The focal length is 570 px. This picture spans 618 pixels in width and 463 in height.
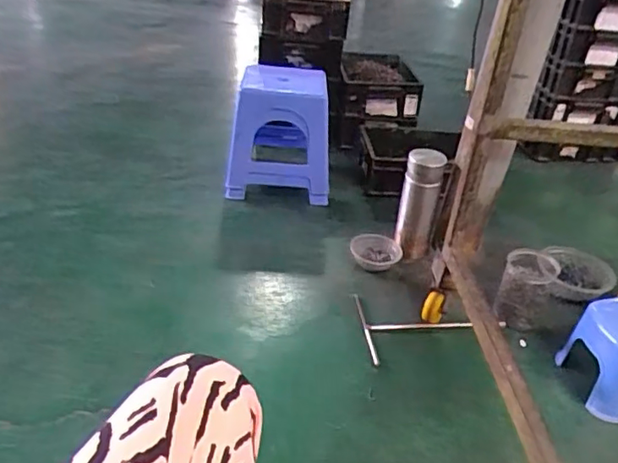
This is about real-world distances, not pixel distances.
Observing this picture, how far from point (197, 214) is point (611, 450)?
100.7 centimetres

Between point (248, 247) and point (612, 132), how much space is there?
783mm

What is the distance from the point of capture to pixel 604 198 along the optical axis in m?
1.758

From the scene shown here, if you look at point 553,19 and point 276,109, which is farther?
point 276,109

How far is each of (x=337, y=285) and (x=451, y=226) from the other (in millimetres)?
281

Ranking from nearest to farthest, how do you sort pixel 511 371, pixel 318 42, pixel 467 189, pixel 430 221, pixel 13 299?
pixel 511 371 → pixel 467 189 → pixel 13 299 → pixel 430 221 → pixel 318 42

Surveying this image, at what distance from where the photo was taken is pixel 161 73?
218.9 cm

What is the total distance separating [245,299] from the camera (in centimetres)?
115.1

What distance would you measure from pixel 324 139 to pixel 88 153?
2.291 ft

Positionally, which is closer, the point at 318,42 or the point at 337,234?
the point at 337,234

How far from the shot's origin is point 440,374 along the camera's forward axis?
102.3 cm

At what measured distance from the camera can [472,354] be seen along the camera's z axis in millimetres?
1064

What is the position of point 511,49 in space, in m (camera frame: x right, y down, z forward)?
(0.327, -0.295, 0.915)

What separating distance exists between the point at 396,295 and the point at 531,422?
0.488 m

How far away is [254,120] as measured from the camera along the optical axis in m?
1.399

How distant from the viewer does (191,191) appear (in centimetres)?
154.3

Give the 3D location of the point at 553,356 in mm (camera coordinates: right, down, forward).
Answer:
(464, 237, 1069)

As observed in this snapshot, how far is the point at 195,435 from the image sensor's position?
18.49 inches

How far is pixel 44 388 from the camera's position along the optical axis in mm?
941

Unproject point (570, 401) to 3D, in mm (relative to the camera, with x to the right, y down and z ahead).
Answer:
(463, 302, 997)

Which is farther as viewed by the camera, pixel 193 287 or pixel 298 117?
pixel 298 117

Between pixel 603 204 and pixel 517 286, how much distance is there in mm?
801

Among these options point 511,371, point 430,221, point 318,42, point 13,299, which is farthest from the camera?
point 318,42
